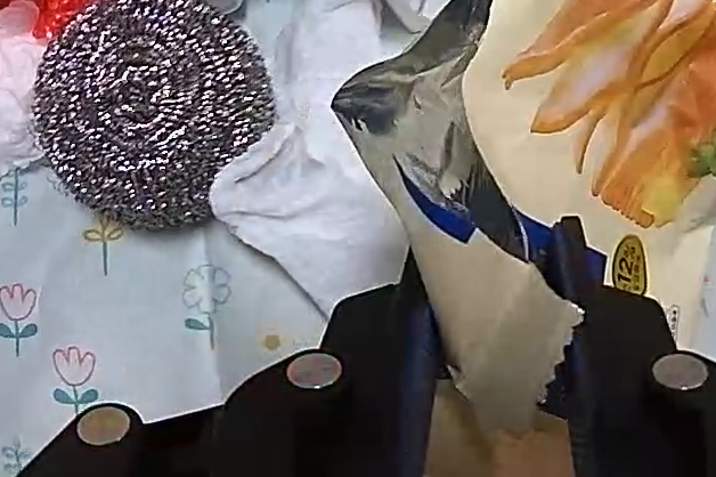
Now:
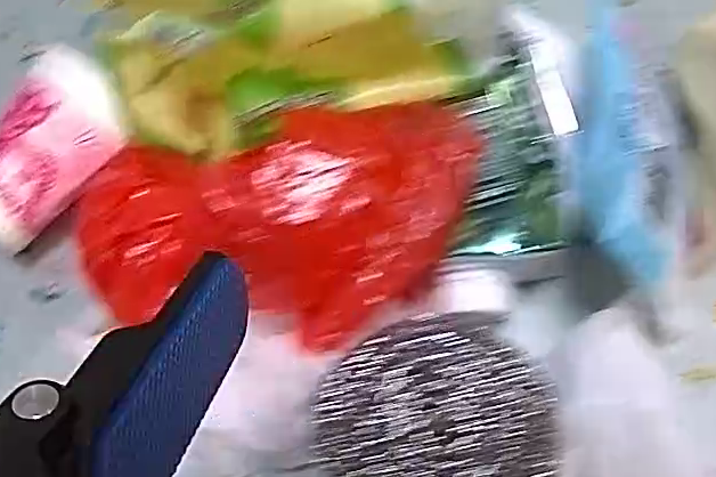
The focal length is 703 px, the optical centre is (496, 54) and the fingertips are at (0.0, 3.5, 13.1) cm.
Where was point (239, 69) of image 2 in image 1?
out of view
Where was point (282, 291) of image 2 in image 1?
out of view
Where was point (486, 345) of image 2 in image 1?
[191, 6]
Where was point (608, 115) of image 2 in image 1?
out of view
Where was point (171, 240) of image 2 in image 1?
out of view
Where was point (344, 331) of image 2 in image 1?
[72, 10]
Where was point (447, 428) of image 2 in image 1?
[142, 84]
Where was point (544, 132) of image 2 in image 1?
out of view
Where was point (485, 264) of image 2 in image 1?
out of view
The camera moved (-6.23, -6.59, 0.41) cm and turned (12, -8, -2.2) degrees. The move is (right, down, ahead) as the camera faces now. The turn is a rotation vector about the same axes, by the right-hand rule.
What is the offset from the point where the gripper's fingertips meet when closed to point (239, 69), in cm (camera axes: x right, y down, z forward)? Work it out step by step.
Match in image 1: out of view, so can't triangulate
Depth by eye ≈ 25.2 cm
Right of the camera ≈ -9.6 cm
Down from the camera ≈ 0.6 cm
From the fingertips = (right, down, depth) - fingertips = (-9.6, 0.6, 25.2) - (0.0, 3.5, 13.1) = (-9.6, -2.9, 12.1) cm
If I closed now, would that point be between the fingertips? no
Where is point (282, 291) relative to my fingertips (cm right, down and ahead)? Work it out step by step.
Match in image 1: out of view, so can't triangulate
Depth by eye ≈ 20.8 cm
Right of the camera ≈ -6.8 cm
Down from the camera ≈ 7.6 cm
From the fingertips = (right, down, depth) - fingertips = (-6.8, 7.6, 20.8) - (0.0, 3.5, 13.1) = (-6.8, 4.1, 7.7) cm
If I closed now, would that point be between the fingertips? no
